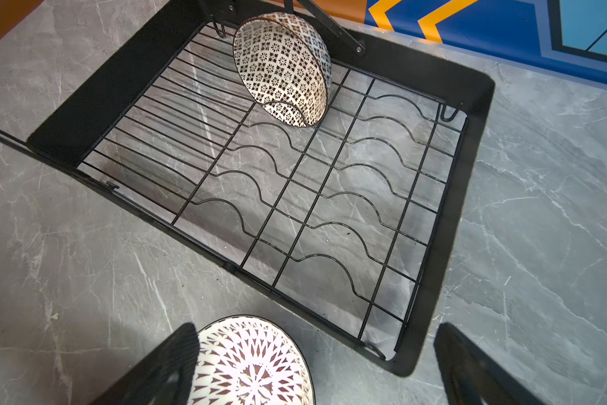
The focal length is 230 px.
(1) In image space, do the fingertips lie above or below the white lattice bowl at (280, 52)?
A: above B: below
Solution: B
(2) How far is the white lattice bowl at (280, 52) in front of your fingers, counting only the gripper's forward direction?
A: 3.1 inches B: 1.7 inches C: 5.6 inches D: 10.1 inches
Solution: D
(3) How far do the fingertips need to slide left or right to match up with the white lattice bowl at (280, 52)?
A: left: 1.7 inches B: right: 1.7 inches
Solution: A
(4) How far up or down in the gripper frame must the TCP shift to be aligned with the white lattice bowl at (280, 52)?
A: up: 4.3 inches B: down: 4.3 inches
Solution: A
